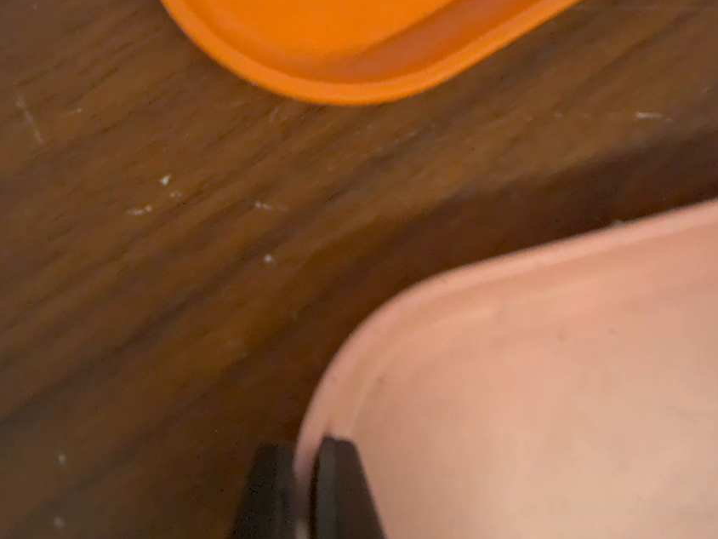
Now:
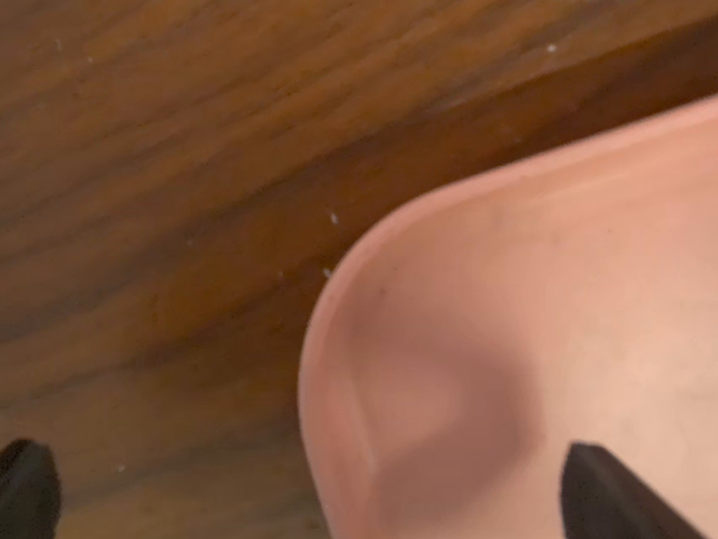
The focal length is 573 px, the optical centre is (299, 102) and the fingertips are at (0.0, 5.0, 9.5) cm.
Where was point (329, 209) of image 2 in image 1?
[56, 447]
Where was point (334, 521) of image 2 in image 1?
out of view
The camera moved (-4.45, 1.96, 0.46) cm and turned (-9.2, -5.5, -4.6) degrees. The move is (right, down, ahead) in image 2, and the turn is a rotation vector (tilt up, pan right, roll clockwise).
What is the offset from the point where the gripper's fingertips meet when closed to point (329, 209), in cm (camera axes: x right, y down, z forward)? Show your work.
In image 1: (56, 447)
Lens distortion: small
Corrected for the turn = (56, 447) rotated by (9.2, 5.5, 4.6) degrees = (113, 307)
Parallax in x = 113 − 329 = -216 px
Pixels from centre = 113 − 299 = -186 px
Depth = (focal length × move right − pixels from centre × move ahead) / parallax = (573 × (-4.45) − (-186) × 0.46) / (-216) = (-2549.85 − (-85.56)) / (-216) = -2464.29 / (-216) = 11.4 cm
Right of the camera = (x − centre x) × depth / focal length = (329 − 299) × 11.4 / 573 = 0.6 cm
Down from the camera = (y − centre y) × depth / focal length = (209 − 102) × 11.4 / 573 = 2.1 cm
Offset = (right, down, depth) − fingertips = (0.6, 2.1, 11.4) − (0.0, 5.0, 9.5) = (0.6, -2.9, 1.9) cm
If I closed now, would that point be between the fingertips? no
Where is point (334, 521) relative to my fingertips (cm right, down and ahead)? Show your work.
In image 1: out of view, so can't triangulate
Depth by eye ≈ 10.6 cm
Right of the camera ≈ 0.7 cm
Down from the camera ≈ 7.2 cm
Offset = (right, down, depth) − fingertips = (0.7, 7.2, 10.6) − (0.0, 5.0, 9.5) = (0.7, 2.2, 1.1) cm
If I closed now, would that point be between the fingertips? no
